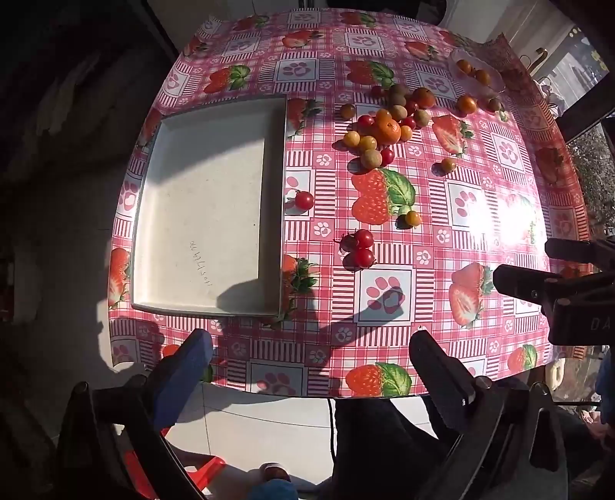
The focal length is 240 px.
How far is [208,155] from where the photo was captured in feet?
0.996

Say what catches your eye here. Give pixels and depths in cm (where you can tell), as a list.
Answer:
- clear dish (479, 75)
- white rectangular tray (204, 208): 29.5 cm
- pink checked strawberry-and-paw-print tablecloth (388, 292): 27.5 cm
- fruits (381, 127): 26.7 cm

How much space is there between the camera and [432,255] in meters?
0.276

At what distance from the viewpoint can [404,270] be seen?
0.906ft

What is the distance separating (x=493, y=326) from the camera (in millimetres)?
258

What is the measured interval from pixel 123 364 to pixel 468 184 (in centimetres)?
59.1

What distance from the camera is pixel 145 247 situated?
0.281m

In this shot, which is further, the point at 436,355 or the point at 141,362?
the point at 141,362

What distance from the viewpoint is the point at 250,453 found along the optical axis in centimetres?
77.2

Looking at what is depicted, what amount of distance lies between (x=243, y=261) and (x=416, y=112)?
1.071ft

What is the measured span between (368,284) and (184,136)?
0.363m

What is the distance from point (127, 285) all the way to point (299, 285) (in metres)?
0.262

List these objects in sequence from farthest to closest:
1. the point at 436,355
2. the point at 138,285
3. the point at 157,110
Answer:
1. the point at 157,110
2. the point at 138,285
3. the point at 436,355

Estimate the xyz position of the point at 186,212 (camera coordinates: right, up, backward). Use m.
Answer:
(-0.172, 0.069, -0.296)

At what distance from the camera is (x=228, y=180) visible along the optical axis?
0.297 metres

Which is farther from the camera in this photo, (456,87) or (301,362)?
(456,87)

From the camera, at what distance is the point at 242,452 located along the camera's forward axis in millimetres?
774

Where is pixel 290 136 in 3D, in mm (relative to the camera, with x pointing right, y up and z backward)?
(-27, 178, -303)
